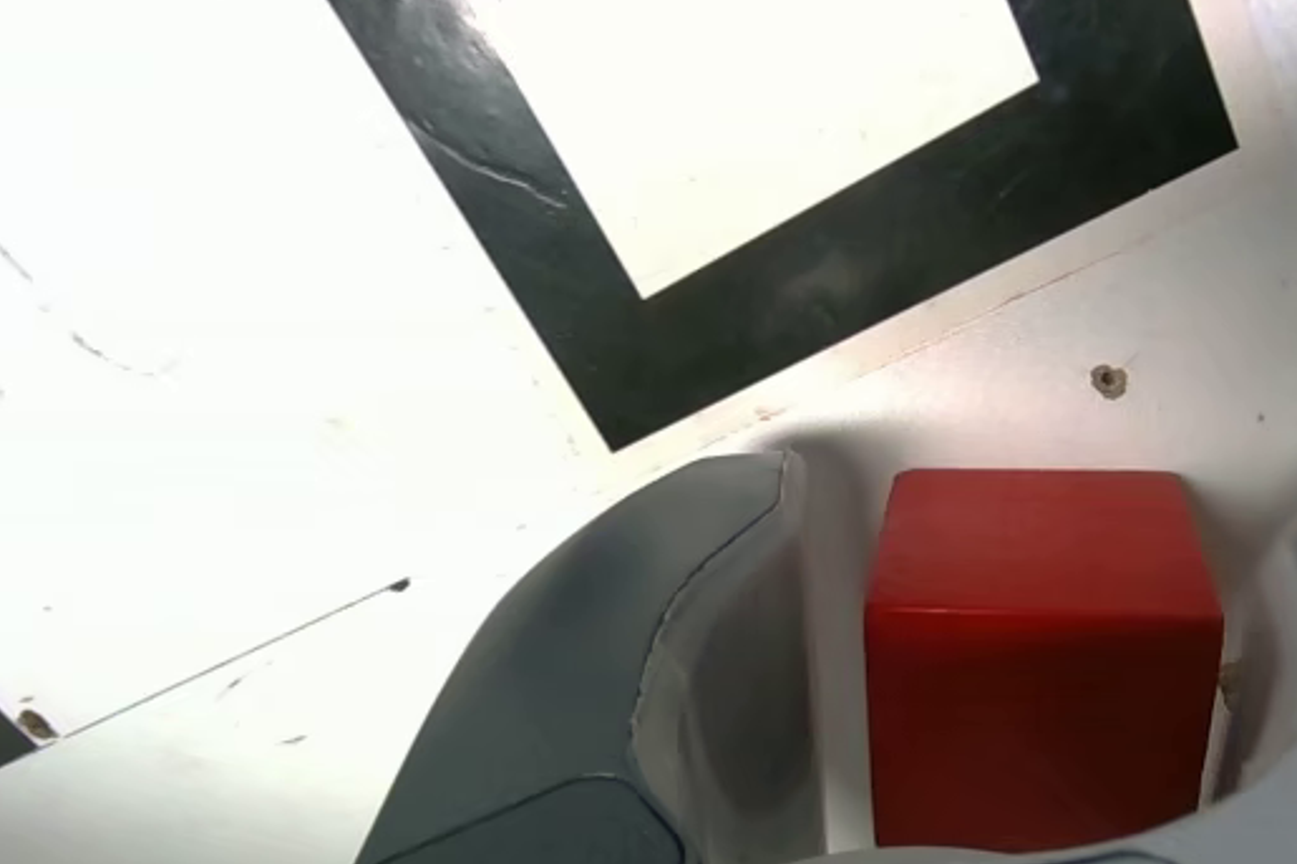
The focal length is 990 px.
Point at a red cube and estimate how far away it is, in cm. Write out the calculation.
Location: (1041, 608)
Endpoints: (867, 661), (1217, 661)
Apparent size = 1217 - 867 = 350 px
Physical size ~ 3.9 cm
Depth = focal length * physical size / apparent size = 990 * 3.9 / 350 = 11.0 cm
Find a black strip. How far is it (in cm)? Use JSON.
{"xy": [1119, 117], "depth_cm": 12.1}
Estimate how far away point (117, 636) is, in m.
0.20
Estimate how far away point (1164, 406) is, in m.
0.14
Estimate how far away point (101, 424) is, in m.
0.18
